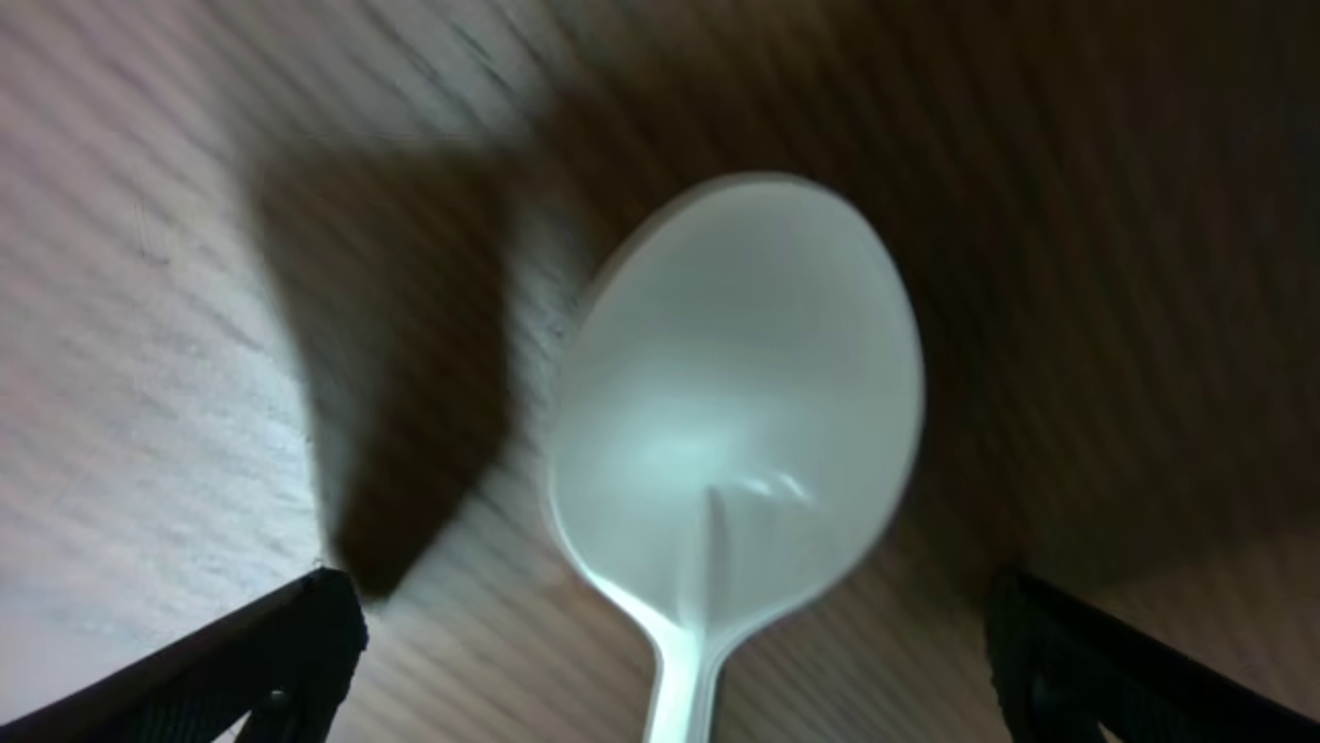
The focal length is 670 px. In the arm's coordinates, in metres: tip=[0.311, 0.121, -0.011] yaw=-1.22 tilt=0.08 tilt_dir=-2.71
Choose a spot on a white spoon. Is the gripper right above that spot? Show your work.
White spoon: pixel (735, 432)
Going straight down, the gripper lands at: (657, 609)
Gap right in the picture ~ 0.008 m
Gap up in the picture ~ 0.034 m
Picture right, in the arm's axes = (cos(yaw), sin(yaw)) = (cos(-1.22), sin(-1.22)) = (0.344, -0.939)
Picture up, in the arm's axes = (-sin(yaw), cos(yaw)) = (0.939, 0.344)
Move = gap right * picture right + gap up * picture up = 0.008 * (0.344, -0.939) + 0.034 * (0.939, 0.344) = (0.035, 0.004) m
Goal = tip + move = (0.311, 0.121) + (0.035, 0.004) = (0.346, 0.125) m
Distance to move = sqrt(0.035**2 + 0.004**2) = 0.035 m
Lined up (within 0.02 m)? 0.035 >= 0.02, so no
